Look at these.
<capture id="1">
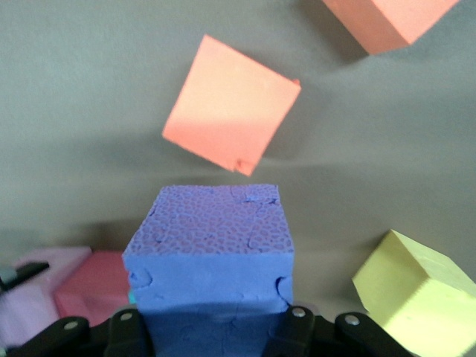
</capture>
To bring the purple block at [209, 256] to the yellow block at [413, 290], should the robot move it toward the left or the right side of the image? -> Right
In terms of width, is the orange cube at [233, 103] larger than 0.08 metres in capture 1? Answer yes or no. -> No
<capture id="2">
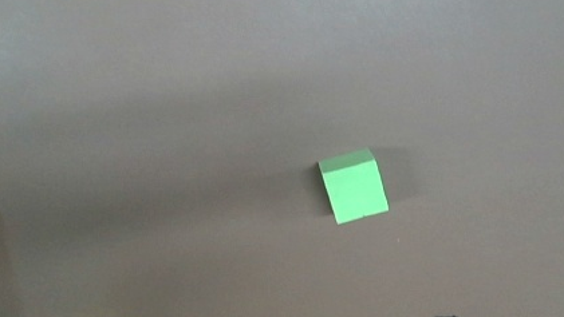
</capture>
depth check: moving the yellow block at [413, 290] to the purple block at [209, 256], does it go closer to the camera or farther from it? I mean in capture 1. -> Closer
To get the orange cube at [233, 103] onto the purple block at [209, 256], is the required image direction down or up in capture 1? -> Down
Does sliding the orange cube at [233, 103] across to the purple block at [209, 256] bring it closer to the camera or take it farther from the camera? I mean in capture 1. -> Closer
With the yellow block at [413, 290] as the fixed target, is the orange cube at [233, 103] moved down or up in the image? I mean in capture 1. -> Down
